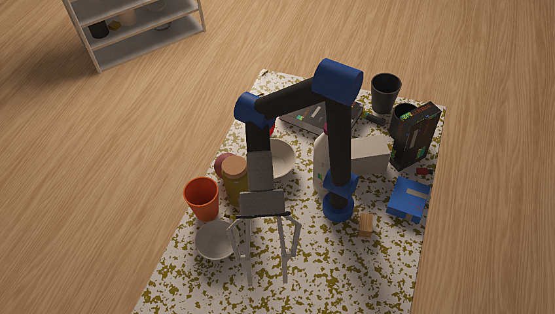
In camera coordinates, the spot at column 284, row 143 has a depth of 1.16 meters.
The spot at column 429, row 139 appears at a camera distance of 1.09 meters.
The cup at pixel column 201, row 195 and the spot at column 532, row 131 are 1.70 meters apart.
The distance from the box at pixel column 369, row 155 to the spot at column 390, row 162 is 0.10 meters.
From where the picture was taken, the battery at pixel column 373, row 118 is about 1.22 meters away.
